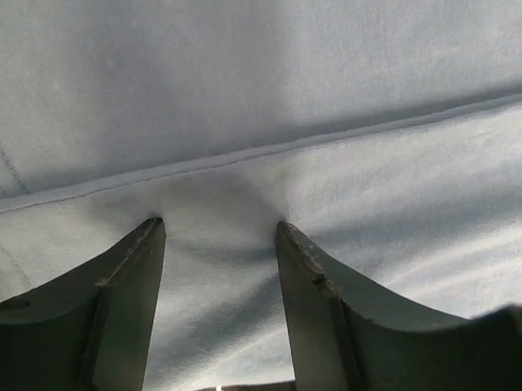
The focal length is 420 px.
(1) Relative to the gripper, how far over to the left or right is the cloth at (347, 76)?
(a) 1.5 inches right (b) 1.5 inches left
Solution: a
(2) Given the gripper's current pointing direction, how far ahead of the fingertips is the cloth at (347, 76), in inches?
Solution: 0.9 inches.
